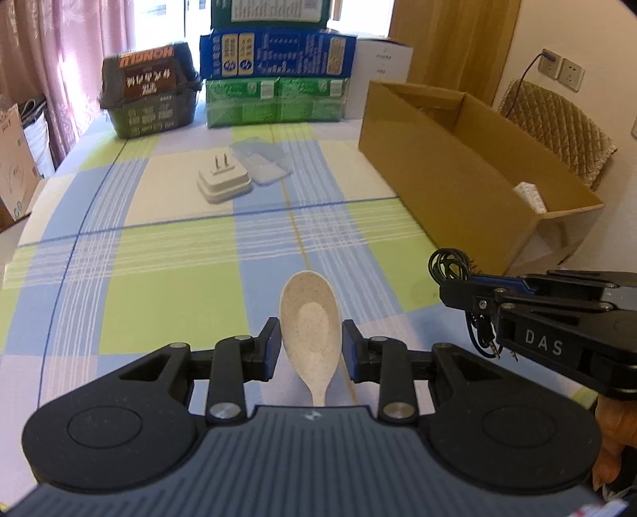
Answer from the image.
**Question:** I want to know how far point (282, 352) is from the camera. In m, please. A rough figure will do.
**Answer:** 0.22

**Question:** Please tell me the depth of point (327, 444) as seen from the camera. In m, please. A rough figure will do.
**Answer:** 0.05

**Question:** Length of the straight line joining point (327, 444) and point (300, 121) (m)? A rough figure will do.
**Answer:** 0.55

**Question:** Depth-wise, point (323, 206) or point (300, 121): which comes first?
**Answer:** point (323, 206)

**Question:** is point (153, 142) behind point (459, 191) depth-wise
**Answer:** Yes

